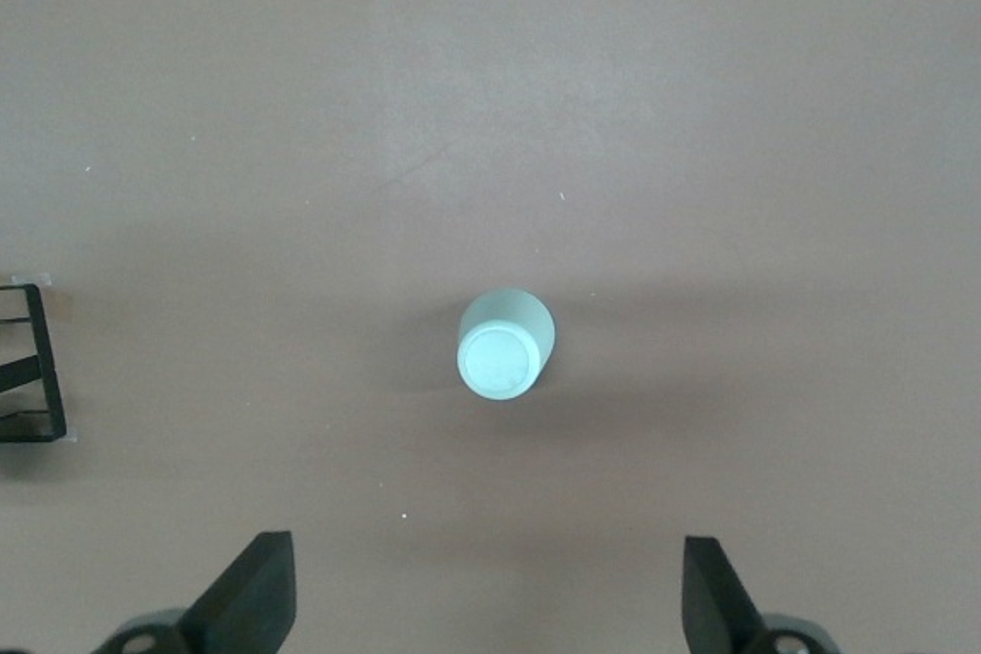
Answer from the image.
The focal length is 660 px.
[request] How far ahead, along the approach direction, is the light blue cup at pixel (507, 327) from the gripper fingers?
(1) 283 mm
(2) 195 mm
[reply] 1
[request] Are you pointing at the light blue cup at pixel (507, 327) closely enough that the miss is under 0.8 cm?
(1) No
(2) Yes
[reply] 1
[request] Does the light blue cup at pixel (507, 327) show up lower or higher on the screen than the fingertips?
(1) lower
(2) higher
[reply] 2
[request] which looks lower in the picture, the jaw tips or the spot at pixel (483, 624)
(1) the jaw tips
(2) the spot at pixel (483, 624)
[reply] 2
